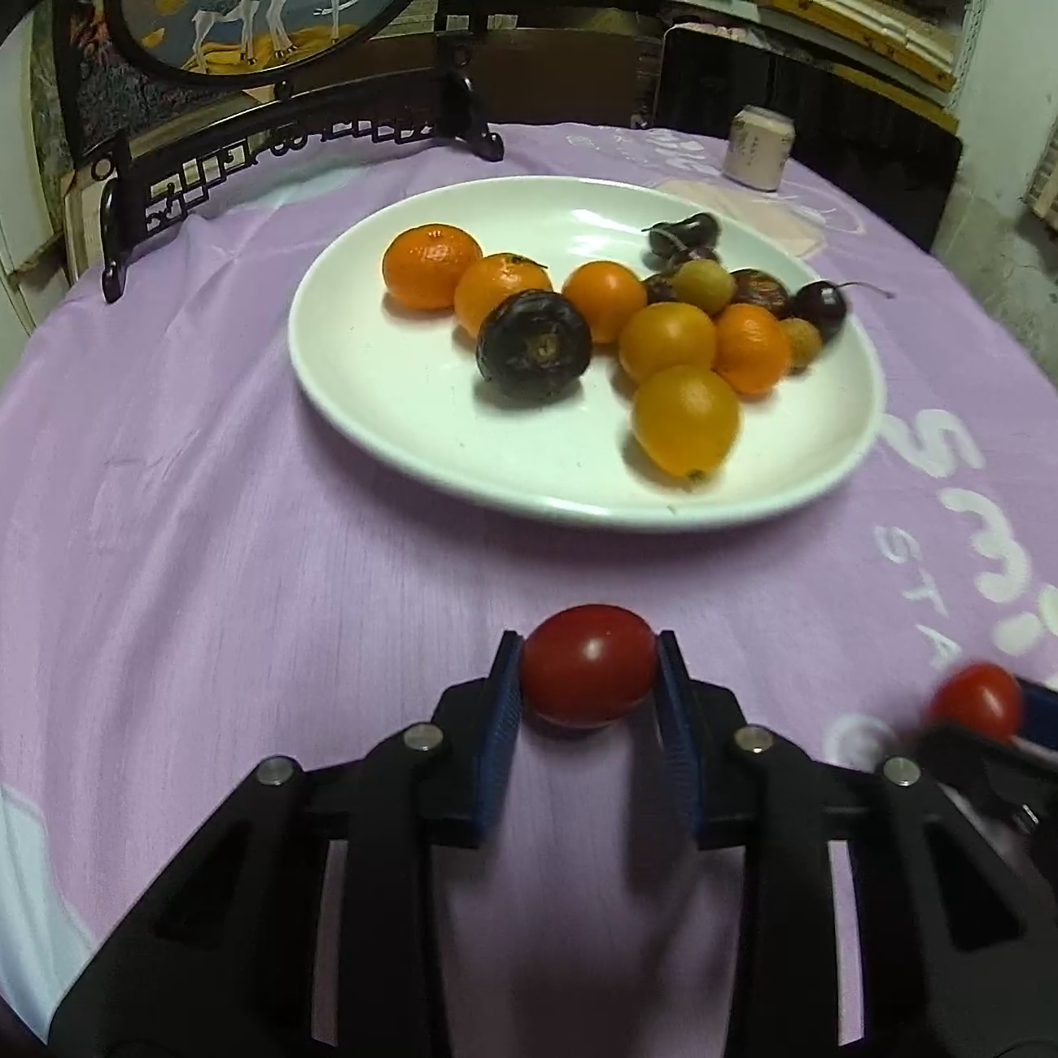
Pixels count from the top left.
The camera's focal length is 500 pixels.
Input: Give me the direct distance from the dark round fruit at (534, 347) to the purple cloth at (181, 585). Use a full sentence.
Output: Measured in 3D, the distance from the dark round fruit at (534, 347) to the purple cloth at (181, 585) is 14.4 centimetres.
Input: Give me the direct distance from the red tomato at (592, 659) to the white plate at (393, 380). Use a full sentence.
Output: Measured in 3D, the distance from the red tomato at (592, 659) to the white plate at (393, 380) is 13.3 centimetres.
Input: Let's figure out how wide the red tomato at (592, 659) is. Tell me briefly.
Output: The red tomato at (592, 659) measures 3.0 centimetres across.
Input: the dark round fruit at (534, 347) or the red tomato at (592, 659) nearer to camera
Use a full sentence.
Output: Measured from the camera, the closer of the dark round fruit at (534, 347) and the red tomato at (592, 659) is the red tomato.
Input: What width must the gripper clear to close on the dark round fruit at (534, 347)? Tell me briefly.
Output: The dark round fruit at (534, 347) measures 3.9 centimetres across.
